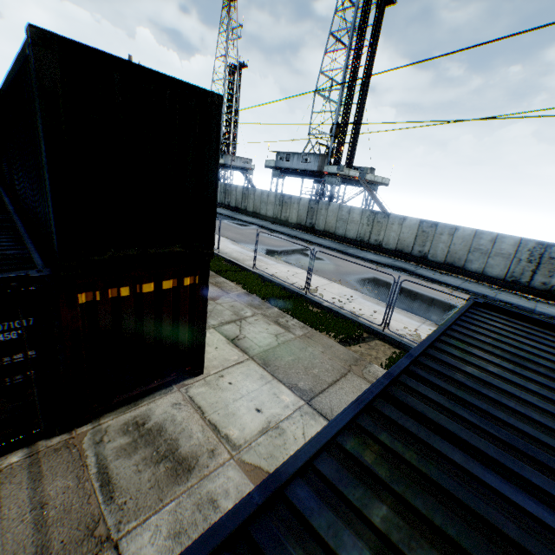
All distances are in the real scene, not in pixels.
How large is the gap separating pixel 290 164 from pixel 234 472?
3380cm

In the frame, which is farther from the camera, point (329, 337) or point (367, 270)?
point (367, 270)

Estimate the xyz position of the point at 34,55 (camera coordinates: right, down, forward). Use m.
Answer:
(-2.81, -2.57, 3.21)

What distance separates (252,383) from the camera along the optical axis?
22.3 ft

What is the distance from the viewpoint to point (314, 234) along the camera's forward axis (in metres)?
28.2

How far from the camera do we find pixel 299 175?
36.1 meters

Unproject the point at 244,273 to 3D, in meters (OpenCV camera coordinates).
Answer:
(-1.69, -0.20, 14.41)

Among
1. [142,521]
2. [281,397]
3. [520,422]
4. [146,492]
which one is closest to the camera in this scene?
[520,422]

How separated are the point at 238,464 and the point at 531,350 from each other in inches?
195

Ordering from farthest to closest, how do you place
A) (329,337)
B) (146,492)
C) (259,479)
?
1. (329,337)
2. (259,479)
3. (146,492)

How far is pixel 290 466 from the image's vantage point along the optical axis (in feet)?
5.90

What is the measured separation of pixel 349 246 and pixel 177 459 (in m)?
22.6

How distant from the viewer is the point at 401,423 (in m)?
2.41

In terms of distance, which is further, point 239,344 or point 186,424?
point 239,344

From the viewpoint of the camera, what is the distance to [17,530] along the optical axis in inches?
143

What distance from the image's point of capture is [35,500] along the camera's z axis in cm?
396

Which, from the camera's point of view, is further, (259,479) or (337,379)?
(337,379)

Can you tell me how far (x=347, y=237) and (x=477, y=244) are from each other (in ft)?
32.9

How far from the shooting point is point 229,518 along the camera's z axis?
149cm

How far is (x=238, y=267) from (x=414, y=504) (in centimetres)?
1453

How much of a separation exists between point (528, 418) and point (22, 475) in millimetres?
6728

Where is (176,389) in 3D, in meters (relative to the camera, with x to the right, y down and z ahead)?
(-2.28, 2.54, 6.27)

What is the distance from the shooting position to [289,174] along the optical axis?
118 feet
